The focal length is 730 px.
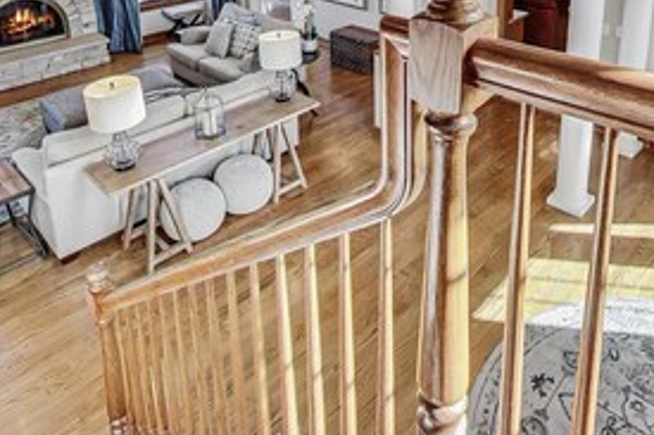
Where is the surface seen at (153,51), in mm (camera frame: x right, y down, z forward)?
(-2383, -2329, 10007)

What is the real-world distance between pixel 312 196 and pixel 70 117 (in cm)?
233

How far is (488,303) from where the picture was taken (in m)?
4.56

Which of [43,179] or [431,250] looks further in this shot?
[43,179]

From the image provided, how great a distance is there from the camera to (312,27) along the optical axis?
368 inches

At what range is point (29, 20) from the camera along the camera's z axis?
29.3 feet

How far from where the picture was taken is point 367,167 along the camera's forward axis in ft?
21.3

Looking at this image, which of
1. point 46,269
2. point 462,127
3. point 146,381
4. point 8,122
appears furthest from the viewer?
point 8,122

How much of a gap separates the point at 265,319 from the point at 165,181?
4.93 ft

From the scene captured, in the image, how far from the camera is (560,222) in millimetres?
5461

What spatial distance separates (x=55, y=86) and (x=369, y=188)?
8.41 m

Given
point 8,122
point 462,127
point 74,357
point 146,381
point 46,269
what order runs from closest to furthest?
point 462,127 < point 146,381 < point 74,357 < point 46,269 < point 8,122

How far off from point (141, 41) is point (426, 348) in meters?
9.63

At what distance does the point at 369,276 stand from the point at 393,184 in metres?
3.73

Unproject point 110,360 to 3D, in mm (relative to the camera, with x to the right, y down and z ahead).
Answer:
(-823, 534, 2922)

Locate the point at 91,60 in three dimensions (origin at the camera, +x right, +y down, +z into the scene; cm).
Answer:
(-297, -202, 925)

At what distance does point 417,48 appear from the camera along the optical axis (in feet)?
3.03

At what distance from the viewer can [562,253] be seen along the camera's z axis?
202 inches

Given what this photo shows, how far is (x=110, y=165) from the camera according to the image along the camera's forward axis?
5110 millimetres

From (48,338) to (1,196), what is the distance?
45.7 inches

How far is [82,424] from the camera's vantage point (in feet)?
12.7

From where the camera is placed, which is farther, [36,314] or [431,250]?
[36,314]

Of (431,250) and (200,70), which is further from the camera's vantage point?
(200,70)
